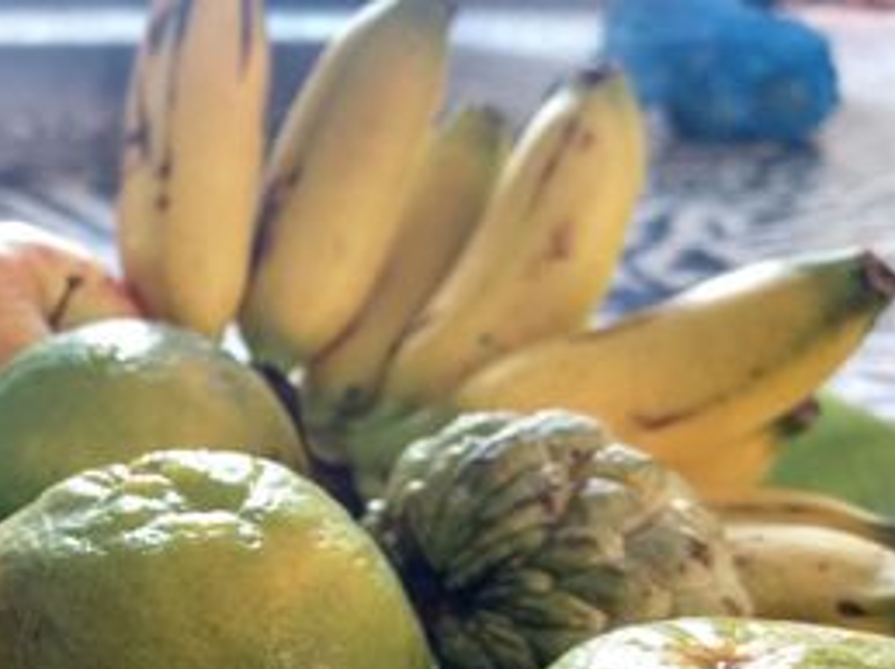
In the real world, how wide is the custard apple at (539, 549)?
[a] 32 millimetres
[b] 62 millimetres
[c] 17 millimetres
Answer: b
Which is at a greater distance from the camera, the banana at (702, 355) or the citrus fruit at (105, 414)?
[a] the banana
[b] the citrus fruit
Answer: a
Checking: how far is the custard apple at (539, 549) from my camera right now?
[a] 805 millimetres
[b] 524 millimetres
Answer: b
